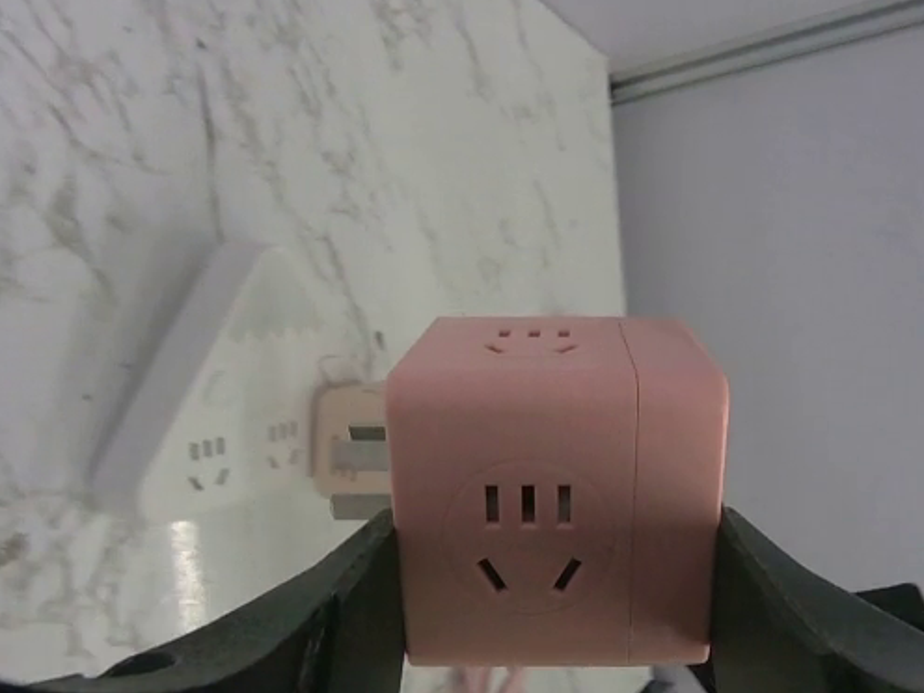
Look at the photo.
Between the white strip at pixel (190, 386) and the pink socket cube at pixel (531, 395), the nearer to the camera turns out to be the pink socket cube.
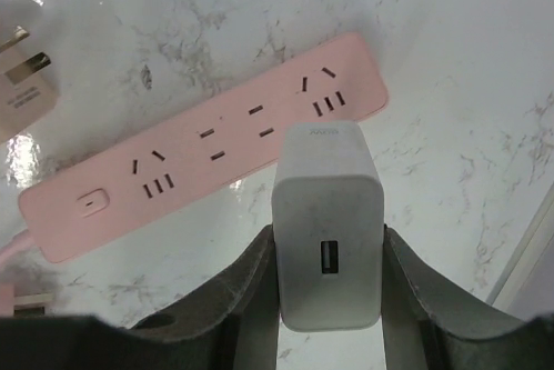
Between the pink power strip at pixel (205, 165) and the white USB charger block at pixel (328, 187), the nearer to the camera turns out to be the white USB charger block.
